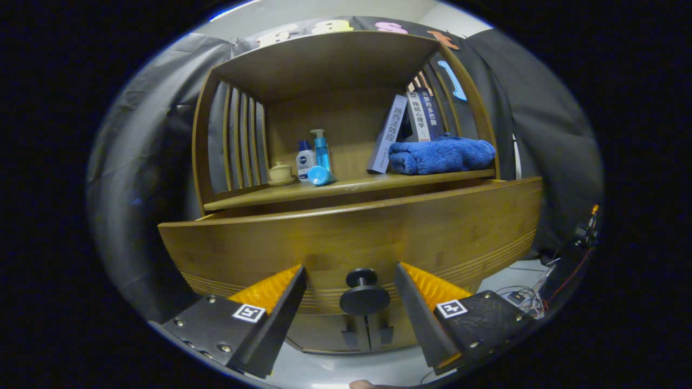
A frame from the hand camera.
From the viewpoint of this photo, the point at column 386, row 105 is fifty-three centimetres away.
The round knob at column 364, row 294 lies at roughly twelve centimetres from the camera.
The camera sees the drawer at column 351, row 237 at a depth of fourteen centimetres.
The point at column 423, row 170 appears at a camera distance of twenty-four centimetres.
